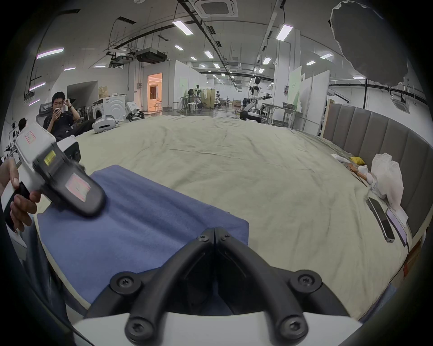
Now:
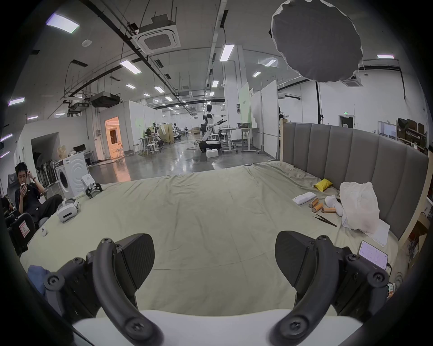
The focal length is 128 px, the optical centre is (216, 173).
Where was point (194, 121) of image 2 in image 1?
[237, 94]
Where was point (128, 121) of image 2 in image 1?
[171, 79]
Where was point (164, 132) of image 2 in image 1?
[205, 97]
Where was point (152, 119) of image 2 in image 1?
[196, 81]
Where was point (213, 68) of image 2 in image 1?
[267, 45]
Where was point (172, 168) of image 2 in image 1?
hidden
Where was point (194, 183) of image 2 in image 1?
[241, 123]
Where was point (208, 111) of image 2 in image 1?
[256, 83]
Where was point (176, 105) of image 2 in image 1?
[223, 74]
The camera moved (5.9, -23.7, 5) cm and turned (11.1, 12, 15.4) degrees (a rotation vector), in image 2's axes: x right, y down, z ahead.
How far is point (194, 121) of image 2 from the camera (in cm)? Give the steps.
Same point in image 1: (237, 94)
Lens distortion: too large to triangulate
Depth by eye ≈ 661.7 cm
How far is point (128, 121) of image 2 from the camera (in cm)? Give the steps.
Same point in image 1: (171, 79)
Lens distortion: too large to triangulate
Depth by eye ≈ 527.7 cm
